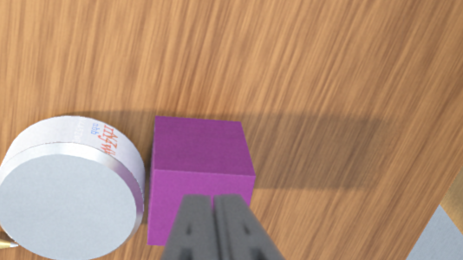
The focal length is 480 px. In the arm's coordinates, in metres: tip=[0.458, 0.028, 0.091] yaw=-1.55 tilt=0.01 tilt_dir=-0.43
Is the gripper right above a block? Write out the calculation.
Block: at (194, 167)
Spot straight below the gripper: (182, 3)
Gap right in the image ≈ 0.005 m
Gap up in the image ≈ -0.070 m
Image right, in the arm's axes = (cos(yaw), sin(yaw)) = (cos(-1.55), sin(-1.55)) = (0.021, -1.000)
Image up, in the arm's axes = (-sin(yaw), cos(yaw)) = (1.000, 0.021)
Move = gap right · image right + gap up · image up = 0.005 · (0.021, -1.000) + (-0.070) · (1.000, 0.021) = (-0.070, -0.006) m
New position = tip + move = (0.458, 0.028) + (-0.070, -0.006) = (0.388, 0.022) m
Length of the move = √((-0.070)² + (-0.006)²) = 0.070 m
Lined up (within 0.02 m)? 0.070 ≥ 0.02, so no
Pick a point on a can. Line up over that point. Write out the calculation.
Can: at (70, 189)
Spot straight below the gripper: (182, 3)
Gap right in the image ≈ -0.061 m
Gap up in the image ≈ -0.093 m
Image right, in the arm's axes = (cos(yaw), sin(yaw)) = (cos(-1.55), sin(-1.55)) = (0.021, -1.000)
Image up, in the arm's axes = (-sin(yaw), cos(yaw)) = (1.000, 0.021)
Move = gap right · image right + gap up · image up = -0.061 · (0.021, -1.000) + (-0.093) · (1.000, 0.021) = (-0.094, 0.059) m
New position = tip + move = (0.458, 0.028) + (-0.094, 0.059) = (0.364, 0.087) m
Length of the move = √((-0.094)² + 0.059²) = 0.111 m
Already lined up (within 0.02 m)? 0.111 ≥ 0.02, so no
